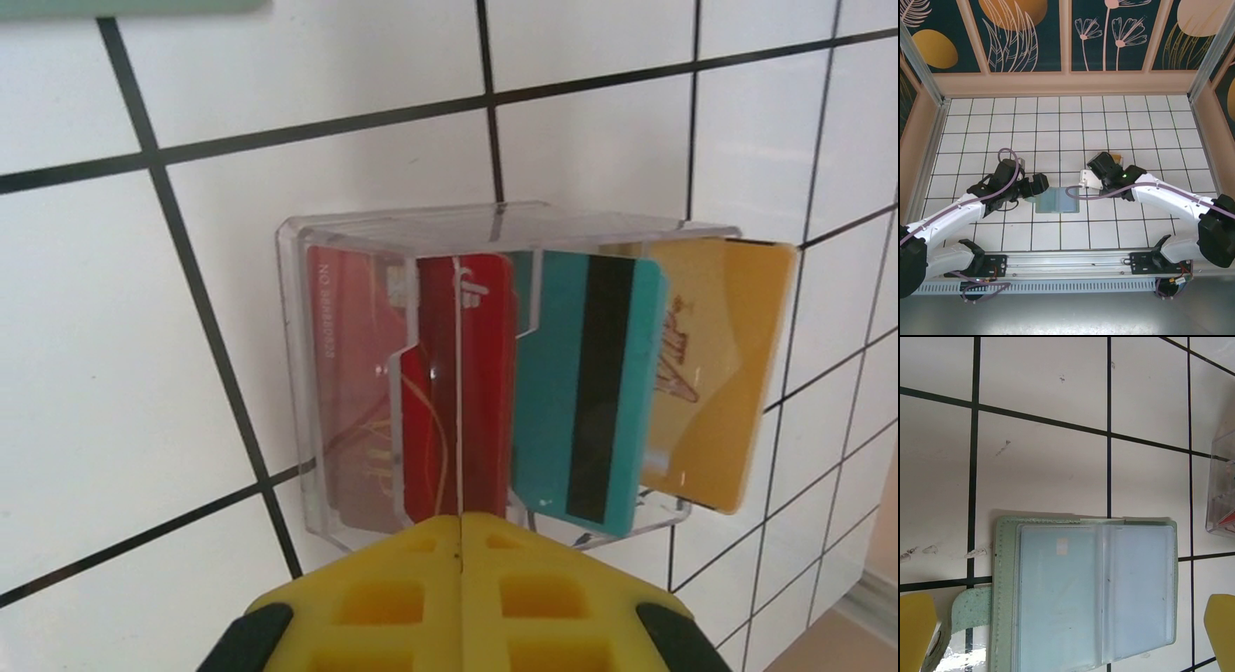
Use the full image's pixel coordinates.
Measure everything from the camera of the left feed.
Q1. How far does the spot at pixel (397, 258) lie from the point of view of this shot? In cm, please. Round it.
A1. Roughly 13cm.

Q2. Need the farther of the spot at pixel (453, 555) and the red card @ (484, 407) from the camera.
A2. The red card @ (484, 407).

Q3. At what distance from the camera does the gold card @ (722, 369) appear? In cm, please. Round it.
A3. Roughly 16cm.

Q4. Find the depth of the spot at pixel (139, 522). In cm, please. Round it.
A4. Roughly 16cm.

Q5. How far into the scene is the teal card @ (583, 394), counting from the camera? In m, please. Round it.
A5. Roughly 0.16m.

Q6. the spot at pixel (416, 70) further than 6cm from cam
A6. Yes.

